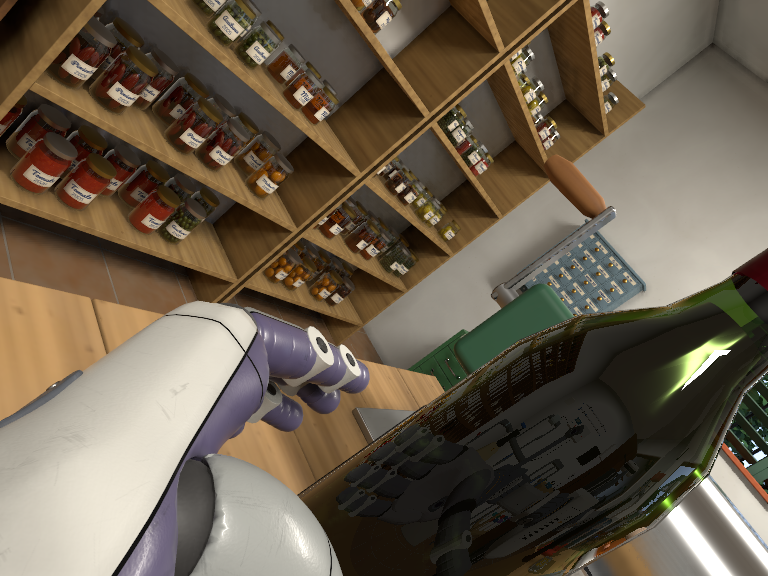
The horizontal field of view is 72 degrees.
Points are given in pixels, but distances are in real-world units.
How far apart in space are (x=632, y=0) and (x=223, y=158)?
1.93 m

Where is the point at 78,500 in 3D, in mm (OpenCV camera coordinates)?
(-41, 29, 70)

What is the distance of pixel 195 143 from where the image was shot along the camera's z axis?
147.6 centimetres

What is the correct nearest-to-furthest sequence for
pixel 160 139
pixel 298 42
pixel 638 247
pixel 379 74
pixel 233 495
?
pixel 233 495
pixel 160 139
pixel 298 42
pixel 379 74
pixel 638 247

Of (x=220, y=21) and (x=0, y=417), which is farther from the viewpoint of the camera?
(x=220, y=21)

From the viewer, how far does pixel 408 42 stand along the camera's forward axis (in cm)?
187.8

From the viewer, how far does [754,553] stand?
37.4cm

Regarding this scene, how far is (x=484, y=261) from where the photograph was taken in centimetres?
319.0

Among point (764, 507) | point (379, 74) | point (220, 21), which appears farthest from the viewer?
point (764, 507)

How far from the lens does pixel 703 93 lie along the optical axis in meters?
2.85

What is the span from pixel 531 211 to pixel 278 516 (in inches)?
126.22

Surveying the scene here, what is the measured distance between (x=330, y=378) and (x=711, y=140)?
3232 millimetres

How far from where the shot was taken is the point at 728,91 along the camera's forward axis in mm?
2797

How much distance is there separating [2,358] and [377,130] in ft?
5.68

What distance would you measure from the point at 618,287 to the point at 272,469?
2678 millimetres

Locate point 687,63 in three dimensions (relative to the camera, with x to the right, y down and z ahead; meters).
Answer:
(1.696, -1.255, 2.925)

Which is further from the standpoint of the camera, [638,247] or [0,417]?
[638,247]

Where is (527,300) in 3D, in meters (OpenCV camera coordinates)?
(0.130, 0.011, 0.473)

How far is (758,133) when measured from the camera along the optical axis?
2688 mm

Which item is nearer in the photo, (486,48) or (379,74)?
(486,48)

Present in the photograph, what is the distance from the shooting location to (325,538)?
105 millimetres

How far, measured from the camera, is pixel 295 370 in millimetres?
168

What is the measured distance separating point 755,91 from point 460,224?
169.4cm
